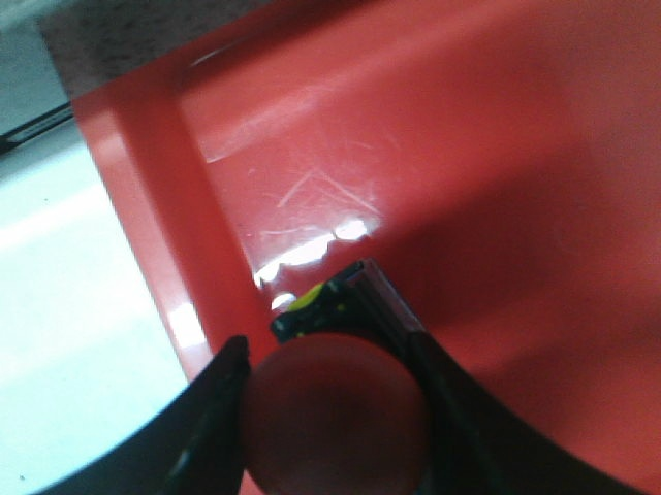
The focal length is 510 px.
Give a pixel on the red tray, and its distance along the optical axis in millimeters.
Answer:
[434, 186], 180 millimeters

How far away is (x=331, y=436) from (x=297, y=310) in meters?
0.042

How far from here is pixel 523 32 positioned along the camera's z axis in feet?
0.562

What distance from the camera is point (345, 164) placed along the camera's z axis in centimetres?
18.2

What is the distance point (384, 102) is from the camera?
0.587 ft

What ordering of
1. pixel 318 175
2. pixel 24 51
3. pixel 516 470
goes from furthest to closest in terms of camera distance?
pixel 318 175 → pixel 24 51 → pixel 516 470

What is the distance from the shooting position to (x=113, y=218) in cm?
19.8

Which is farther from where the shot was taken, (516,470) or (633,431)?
(633,431)

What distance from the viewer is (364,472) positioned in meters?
0.083

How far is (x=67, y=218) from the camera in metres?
0.200

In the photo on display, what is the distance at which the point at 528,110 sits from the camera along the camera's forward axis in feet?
0.567

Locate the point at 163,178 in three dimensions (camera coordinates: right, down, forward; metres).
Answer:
(-0.054, -0.019, 0.168)

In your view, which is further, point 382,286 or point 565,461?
point 382,286

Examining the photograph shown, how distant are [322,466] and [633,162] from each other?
148 millimetres

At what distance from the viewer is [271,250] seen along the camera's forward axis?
18.7 centimetres

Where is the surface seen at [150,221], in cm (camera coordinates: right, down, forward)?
(-5.6, -0.5, 16.2)

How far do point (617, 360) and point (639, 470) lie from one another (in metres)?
0.040

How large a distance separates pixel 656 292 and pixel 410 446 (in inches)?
5.15
